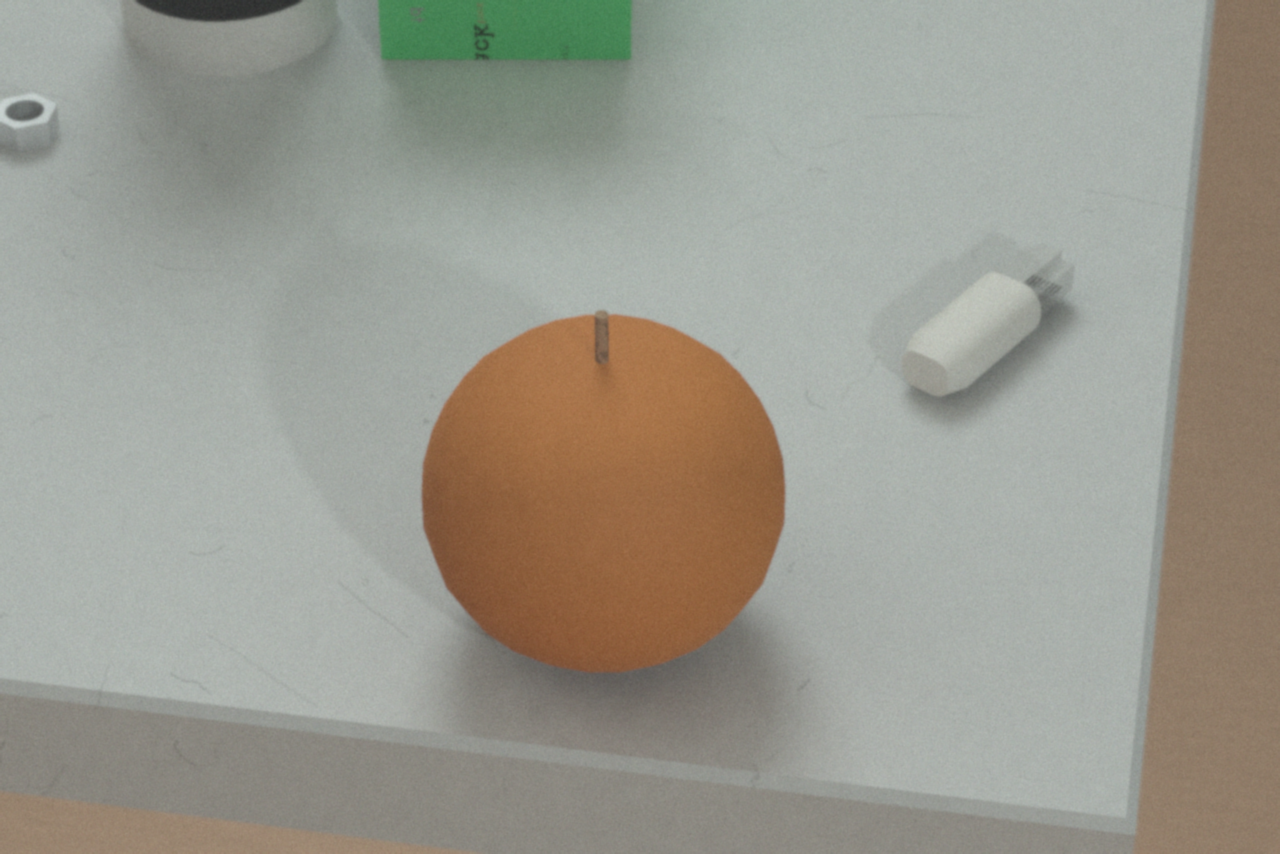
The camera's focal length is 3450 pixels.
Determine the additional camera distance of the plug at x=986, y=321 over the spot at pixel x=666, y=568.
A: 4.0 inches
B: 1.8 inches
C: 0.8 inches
A: 4.0 inches

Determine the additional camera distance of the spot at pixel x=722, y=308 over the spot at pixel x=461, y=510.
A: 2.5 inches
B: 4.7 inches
B: 4.7 inches

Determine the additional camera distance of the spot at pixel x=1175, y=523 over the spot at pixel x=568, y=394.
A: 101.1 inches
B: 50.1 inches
B: 50.1 inches

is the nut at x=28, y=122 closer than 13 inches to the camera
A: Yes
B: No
B: No

